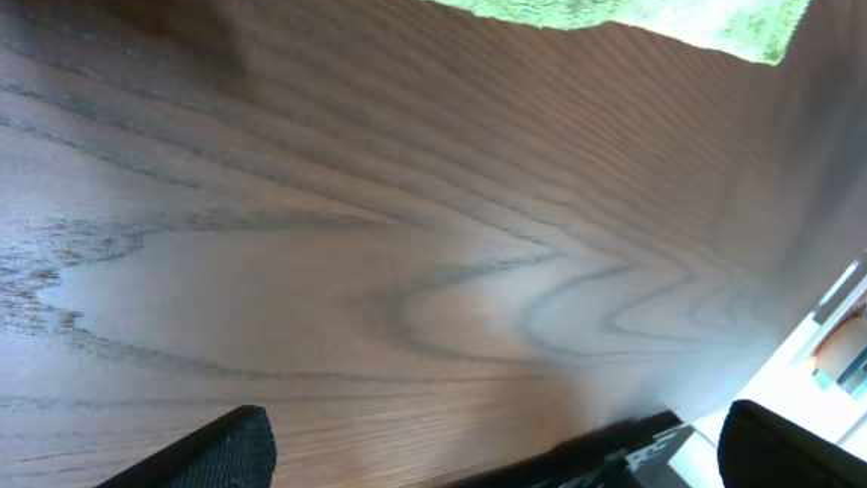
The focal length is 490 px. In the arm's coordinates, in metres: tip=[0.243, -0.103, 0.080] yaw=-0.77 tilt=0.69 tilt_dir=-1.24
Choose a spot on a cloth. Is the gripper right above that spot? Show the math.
Cloth: pixel (730, 17)
Where the gripper would land: (305, 197)
Offset right in the picture ≈ 0.202 m
Offset up in the picture ≈ 0.020 m
Picture right, in the arm's axes = (cos(yaw), sin(yaw)) = (cos(-0.77), sin(-0.77)) = (0.718, -0.696)
Picture up, in the arm's axes = (-sin(yaw), cos(yaw)) = (0.696, 0.718)
Move = offset right × picture right + offset up × picture up = 0.202 × (0.718, -0.696) + 0.020 × (0.696, 0.718) = (0.159, -0.126) m
Goal = tip + move = (0.243, -0.103) + (0.159, -0.126) = (0.402, -0.229) m
Length of the move = √(0.159² + (-0.126)²) = 0.203 m
Lined up (within 0.02 m)? 0.203 ≥ 0.02, so no
